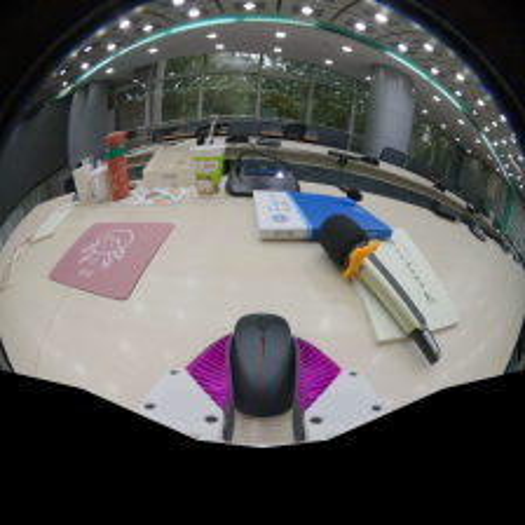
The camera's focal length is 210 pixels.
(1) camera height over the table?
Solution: 201 mm.
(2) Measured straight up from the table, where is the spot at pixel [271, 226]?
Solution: 28 mm.
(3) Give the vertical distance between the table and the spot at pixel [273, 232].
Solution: 19 mm.
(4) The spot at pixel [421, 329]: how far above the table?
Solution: 36 mm.
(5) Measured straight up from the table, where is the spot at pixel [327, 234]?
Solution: 51 mm.
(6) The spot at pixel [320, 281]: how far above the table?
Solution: 0 mm.
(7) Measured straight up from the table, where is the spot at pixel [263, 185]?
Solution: 28 mm.
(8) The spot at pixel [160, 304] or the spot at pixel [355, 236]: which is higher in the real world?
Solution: The spot at pixel [355, 236].
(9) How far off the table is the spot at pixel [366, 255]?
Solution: 55 mm.
